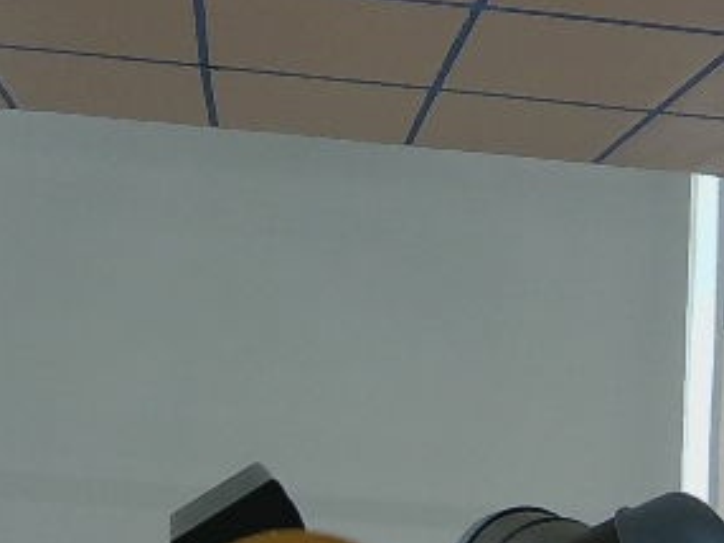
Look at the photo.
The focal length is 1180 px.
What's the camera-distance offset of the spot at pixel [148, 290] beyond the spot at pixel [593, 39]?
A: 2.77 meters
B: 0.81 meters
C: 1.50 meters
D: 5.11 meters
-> C
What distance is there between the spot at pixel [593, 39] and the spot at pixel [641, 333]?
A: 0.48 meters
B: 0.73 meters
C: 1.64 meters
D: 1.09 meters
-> C
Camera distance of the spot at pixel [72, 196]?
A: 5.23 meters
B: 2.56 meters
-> B
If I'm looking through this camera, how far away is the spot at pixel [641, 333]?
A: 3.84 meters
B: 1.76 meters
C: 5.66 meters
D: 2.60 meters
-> D
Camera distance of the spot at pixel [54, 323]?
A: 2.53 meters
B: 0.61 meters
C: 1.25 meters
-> A
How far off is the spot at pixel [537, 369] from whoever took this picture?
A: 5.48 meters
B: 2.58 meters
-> B
